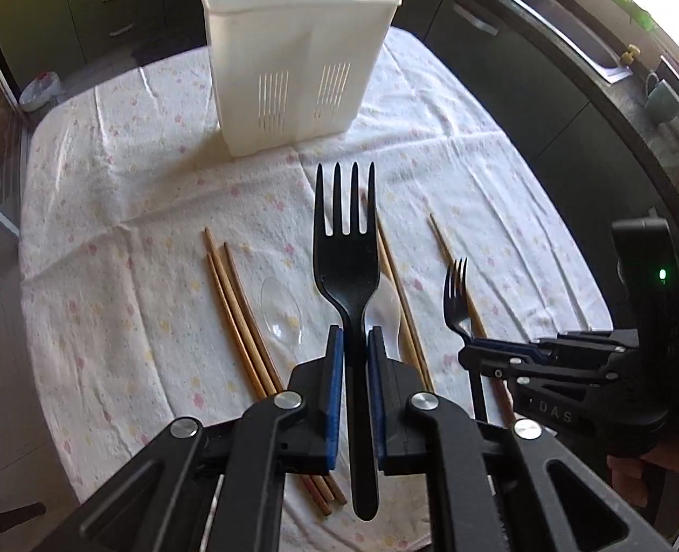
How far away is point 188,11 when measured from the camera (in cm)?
121.3

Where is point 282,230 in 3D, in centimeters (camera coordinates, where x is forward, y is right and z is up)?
(27.7, -4.9, 3.8)

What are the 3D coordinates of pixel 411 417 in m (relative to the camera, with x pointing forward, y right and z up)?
(0.076, 0.018, -0.036)

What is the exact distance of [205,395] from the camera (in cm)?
22.3

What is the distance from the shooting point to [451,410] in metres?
0.075

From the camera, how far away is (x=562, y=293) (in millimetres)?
310

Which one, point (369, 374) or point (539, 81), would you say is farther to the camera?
point (539, 81)

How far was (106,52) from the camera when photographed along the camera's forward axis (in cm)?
110.0

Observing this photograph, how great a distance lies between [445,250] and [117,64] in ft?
6.263

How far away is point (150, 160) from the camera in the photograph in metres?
0.276

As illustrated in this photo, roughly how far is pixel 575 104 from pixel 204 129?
2.094ft

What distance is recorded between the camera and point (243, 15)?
0.153 metres

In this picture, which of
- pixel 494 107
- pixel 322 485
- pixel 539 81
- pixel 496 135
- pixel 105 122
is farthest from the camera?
pixel 494 107

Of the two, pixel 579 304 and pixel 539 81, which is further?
pixel 539 81

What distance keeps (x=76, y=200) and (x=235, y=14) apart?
0.239 m

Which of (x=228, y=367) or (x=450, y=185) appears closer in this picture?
(x=228, y=367)

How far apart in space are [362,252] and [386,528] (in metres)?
0.227

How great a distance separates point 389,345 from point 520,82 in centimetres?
62.8

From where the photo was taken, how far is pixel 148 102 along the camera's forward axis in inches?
11.79

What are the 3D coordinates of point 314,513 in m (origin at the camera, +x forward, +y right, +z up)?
(0.205, -0.021, -0.182)

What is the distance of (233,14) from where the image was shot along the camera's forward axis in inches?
5.85

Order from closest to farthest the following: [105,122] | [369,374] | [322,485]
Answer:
[369,374] < [322,485] < [105,122]

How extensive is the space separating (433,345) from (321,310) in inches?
3.85
